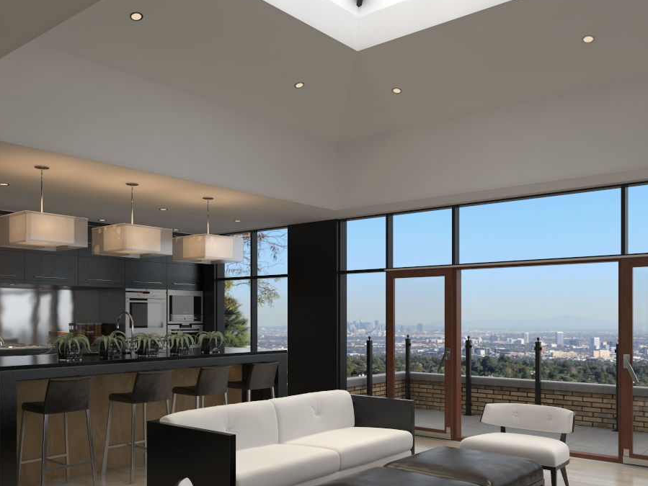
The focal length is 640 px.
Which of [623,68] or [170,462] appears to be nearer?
[170,462]

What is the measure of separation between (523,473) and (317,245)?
16.7ft

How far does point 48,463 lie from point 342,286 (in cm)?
429

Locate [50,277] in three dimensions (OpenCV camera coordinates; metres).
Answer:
(-3.51, 0.45, 8.16)

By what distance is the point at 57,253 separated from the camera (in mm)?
8289

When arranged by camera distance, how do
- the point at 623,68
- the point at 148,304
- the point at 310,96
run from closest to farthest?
the point at 623,68
the point at 310,96
the point at 148,304

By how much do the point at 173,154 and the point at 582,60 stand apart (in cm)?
374

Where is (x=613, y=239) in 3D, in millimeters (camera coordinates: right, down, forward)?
(2868, -31, 6372)

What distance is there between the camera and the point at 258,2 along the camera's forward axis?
5.27 m

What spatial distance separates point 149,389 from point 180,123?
2.49 meters

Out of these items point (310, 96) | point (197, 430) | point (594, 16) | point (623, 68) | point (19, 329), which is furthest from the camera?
point (19, 329)

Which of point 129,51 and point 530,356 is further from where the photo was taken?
point 530,356

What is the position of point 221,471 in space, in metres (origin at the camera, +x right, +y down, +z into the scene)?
(-0.60, 1.33, 3.59)

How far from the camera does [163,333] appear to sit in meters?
9.44

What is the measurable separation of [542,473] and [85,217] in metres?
6.48

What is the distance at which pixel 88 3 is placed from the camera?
278cm

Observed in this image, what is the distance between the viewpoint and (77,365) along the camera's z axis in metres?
5.07

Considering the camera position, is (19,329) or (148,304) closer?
(19,329)

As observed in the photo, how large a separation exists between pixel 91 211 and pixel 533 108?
17.1ft

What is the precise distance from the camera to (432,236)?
7680mm

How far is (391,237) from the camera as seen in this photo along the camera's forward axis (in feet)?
26.4

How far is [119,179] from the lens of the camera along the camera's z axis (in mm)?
6127

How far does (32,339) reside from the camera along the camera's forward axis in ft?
28.2
